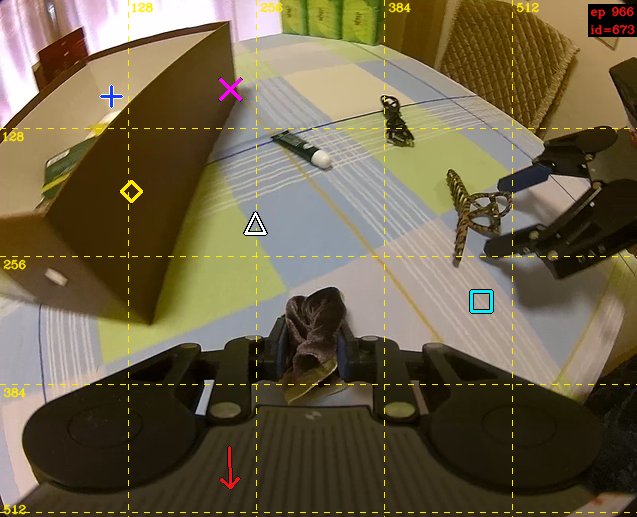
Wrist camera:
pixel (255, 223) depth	237 millimetres.
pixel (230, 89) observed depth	337 millimetres.
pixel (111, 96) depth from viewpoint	344 millimetres.
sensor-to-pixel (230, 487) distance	36 millimetres.
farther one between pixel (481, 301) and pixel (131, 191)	Pixel (481, 301).
